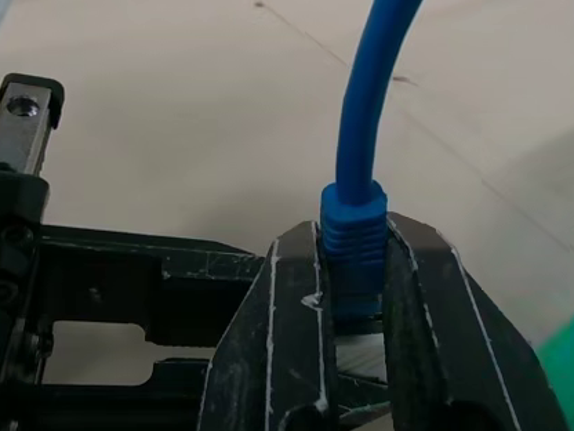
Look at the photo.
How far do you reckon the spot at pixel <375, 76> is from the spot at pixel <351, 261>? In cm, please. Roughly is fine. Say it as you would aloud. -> three centimetres
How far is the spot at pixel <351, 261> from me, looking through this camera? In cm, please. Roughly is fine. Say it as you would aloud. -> nine centimetres
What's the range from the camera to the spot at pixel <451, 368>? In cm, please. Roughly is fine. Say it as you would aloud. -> six centimetres
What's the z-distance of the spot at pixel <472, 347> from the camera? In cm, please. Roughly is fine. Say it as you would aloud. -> six centimetres
